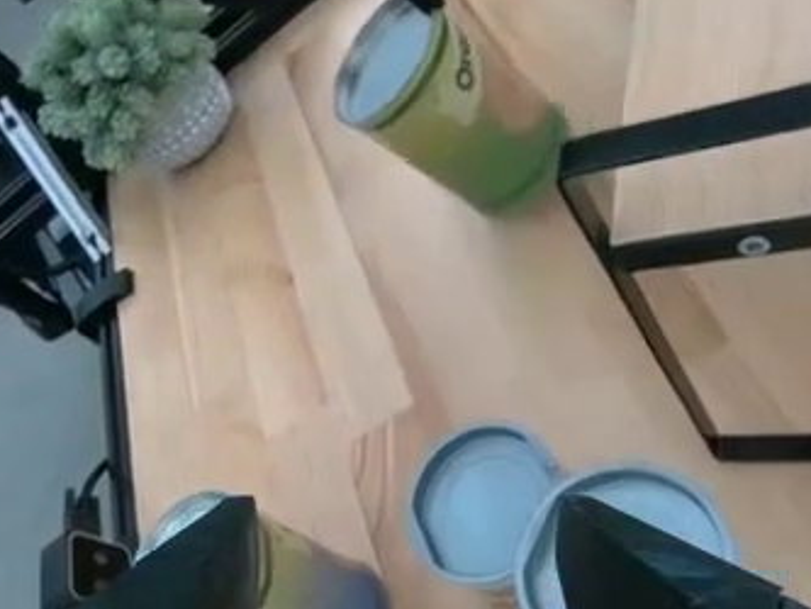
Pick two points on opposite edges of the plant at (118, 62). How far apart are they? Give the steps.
Physical size ≈ 9.6 cm
Opposite edges: (54, 14), (164, 96)
Size in the image = √((164 − 54)² + (96 − 14)²) = 137 px
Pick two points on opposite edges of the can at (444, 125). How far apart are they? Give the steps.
Physical size ≈ 6.3 cm
Opposite edges: (418, 167), (493, 50)
Size in the image = √((493 − 418)² + (167 − 50)²) = 139 px
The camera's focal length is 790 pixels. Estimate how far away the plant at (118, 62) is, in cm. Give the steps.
Depth = focal length × physical size ÷ size in the image = 790 × 9.6 ÷ 137 = 55.4 cm
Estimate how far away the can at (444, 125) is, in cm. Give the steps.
Depth = focal length × physical size ÷ size in the image = 790 × 6.3 ÷ 139 = 35.8 cm
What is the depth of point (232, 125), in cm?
63.6
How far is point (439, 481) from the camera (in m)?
0.32
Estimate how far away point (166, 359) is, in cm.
54.5
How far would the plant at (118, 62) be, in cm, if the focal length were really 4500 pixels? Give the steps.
Depth = focal length × physical size ÷ size in the image = 4500 × 9.6 ÷ 137 = 315.3 cm
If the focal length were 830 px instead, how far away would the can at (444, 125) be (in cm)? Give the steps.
Depth = focal length × physical size ÷ size in the image = 830 × 6.3 ÷ 139 = 37.6 cm
